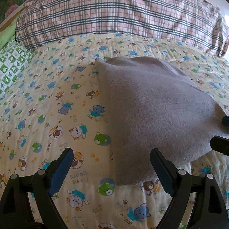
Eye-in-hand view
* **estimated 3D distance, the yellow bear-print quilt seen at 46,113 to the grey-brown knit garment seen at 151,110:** 22.7 cm.
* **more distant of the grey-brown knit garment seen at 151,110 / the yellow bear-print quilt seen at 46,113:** The yellow bear-print quilt.
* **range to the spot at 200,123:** 13.9 cm.
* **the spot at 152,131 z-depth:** 13.5 cm.
